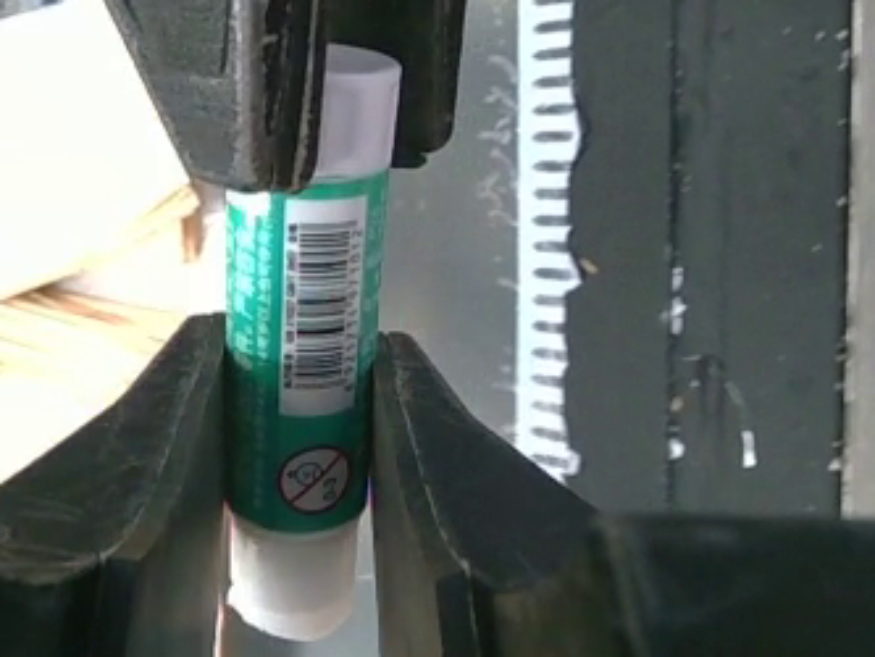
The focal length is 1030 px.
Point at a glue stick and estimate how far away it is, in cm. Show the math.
Location: (306, 250)
Edges: (226, 335), (373, 347)
Size in pixels = sqrt((373 - 226)**2 + (347 - 335)**2) = 147 px
Physical size ~ 1.8 cm
Distance from the camera = focal length * physical size / size in pixels = 1030 * 1.8 / 147 = 12.6 cm
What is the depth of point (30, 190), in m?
0.63
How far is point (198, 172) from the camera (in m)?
0.12
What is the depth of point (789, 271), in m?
0.35
